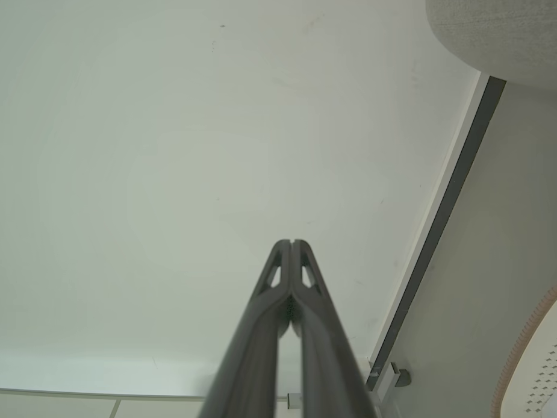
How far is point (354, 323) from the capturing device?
37.35 inches

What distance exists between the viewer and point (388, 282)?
33.95 inches

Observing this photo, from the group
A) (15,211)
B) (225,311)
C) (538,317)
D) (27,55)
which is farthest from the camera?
(225,311)

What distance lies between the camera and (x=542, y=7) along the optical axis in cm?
18.9

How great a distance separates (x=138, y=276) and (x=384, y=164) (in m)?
0.726

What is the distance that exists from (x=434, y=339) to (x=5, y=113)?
1156mm

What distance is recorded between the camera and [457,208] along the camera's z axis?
0.732 m

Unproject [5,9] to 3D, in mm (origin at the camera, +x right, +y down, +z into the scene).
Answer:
(-489, -357, 544)

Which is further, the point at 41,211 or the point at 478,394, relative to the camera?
the point at 41,211

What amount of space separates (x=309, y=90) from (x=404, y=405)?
98.2 centimetres

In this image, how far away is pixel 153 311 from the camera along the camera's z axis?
0.906 m

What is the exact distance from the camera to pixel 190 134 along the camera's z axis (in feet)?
2.154

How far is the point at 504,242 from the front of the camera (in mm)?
575

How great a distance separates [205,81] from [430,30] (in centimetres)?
44.6

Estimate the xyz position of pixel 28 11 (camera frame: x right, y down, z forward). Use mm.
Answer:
(-448, -354, 547)

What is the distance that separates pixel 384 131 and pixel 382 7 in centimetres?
22.8

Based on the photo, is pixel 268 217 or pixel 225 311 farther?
pixel 225 311

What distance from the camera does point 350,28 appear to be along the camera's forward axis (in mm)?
564

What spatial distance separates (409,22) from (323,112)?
22.7 centimetres

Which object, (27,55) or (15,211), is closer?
(27,55)

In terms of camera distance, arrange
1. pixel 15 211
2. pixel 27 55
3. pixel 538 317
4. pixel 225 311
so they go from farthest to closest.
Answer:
1. pixel 225 311
2. pixel 15 211
3. pixel 27 55
4. pixel 538 317

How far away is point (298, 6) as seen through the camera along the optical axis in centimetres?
54.8

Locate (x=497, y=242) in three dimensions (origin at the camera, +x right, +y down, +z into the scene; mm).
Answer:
(470, 71, 597)
